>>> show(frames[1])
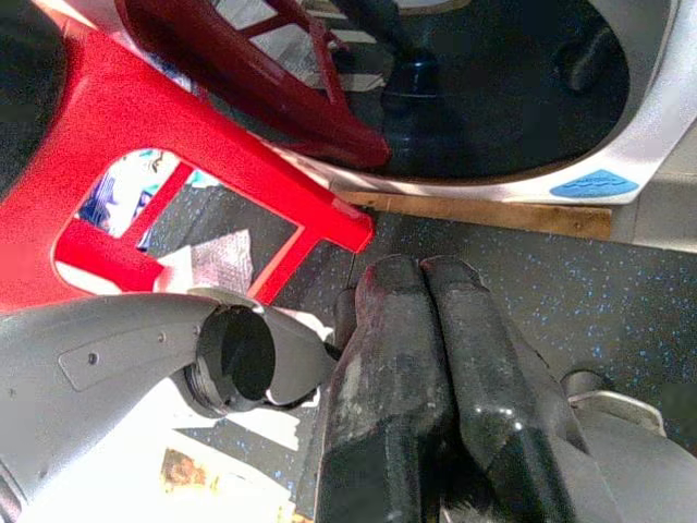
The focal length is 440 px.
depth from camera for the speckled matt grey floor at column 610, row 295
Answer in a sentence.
The depth at the speckled matt grey floor at column 610, row 295 is 57.4 centimetres.
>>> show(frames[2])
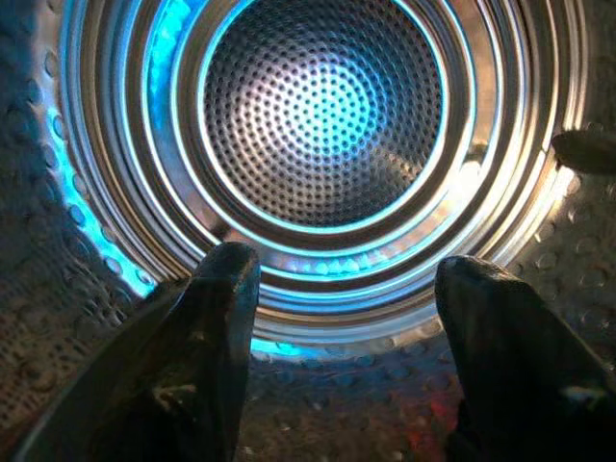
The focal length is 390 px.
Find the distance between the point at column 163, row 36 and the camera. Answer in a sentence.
The point at column 163, row 36 sits 44.5 centimetres from the camera.
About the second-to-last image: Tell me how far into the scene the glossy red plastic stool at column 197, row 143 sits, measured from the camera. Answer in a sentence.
The photo places the glossy red plastic stool at column 197, row 143 at a depth of 44.8 centimetres.
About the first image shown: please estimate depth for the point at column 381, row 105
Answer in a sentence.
The camera sees the point at column 381, row 105 at a depth of 68.1 centimetres.
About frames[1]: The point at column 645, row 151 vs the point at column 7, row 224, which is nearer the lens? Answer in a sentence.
The nearer to the camera, of the point at column 645, row 151 and the point at column 7, row 224, is the point at column 7, row 224.
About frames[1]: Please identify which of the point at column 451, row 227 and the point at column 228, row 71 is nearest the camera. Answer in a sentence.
Of the point at column 451, row 227 and the point at column 228, row 71, the shallower in depth is the point at column 228, row 71.
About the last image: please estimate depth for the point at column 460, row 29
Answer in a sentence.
From the lens, the point at column 460, row 29 is about 46.8 centimetres away.
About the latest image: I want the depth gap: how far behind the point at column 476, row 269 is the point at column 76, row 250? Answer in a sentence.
Along the optical axis, the point at column 76, row 250 is offset behind the point at column 476, row 269 by 30.8 centimetres.
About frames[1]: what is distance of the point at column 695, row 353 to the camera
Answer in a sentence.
Relative to the camera, the point at column 695, row 353 sits at a depth of 52.5 centimetres.
